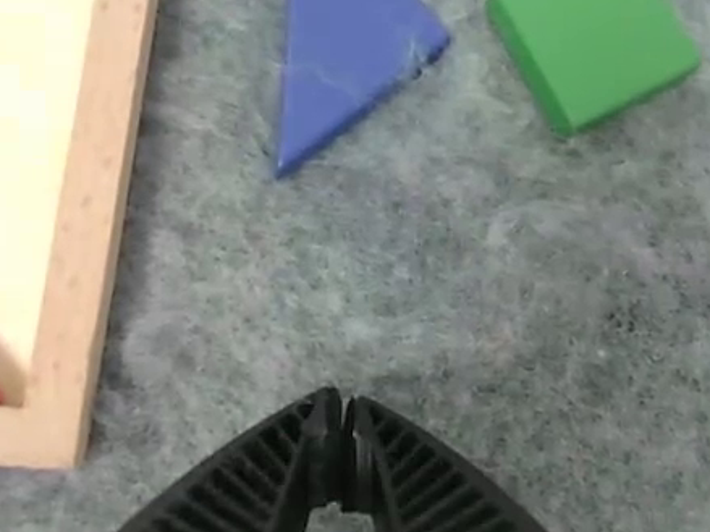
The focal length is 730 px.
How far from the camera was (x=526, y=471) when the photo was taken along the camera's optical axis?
152 millimetres

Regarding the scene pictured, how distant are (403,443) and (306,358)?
38 mm

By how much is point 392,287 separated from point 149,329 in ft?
0.164

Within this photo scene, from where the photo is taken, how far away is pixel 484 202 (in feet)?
0.531

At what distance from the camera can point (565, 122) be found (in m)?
0.163

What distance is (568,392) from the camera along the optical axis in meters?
0.157

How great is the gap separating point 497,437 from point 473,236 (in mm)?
43

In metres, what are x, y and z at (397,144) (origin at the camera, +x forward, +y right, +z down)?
(0.162, 0.009, -0.027)

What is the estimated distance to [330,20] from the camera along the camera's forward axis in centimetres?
15.8

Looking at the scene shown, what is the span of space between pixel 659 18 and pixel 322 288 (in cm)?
9.9

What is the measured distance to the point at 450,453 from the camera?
0.111m

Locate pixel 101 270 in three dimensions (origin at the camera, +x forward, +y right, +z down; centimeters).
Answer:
(13.8, -4.7, 0.1)

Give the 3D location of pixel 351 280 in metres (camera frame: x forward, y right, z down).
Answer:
(0.154, -0.001, 0.003)

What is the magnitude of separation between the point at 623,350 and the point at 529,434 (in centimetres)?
2.9

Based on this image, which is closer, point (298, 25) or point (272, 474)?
point (272, 474)

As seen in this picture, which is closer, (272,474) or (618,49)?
(272,474)

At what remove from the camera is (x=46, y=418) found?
0.131 meters

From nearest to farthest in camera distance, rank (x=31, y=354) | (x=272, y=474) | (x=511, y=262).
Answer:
(x=272, y=474) → (x=31, y=354) → (x=511, y=262)

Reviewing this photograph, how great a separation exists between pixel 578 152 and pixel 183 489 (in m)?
0.115

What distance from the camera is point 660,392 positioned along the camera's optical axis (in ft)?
0.527

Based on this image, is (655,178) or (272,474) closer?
(272,474)

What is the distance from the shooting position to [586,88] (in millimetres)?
163

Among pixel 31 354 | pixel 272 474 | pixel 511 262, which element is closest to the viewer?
pixel 272 474
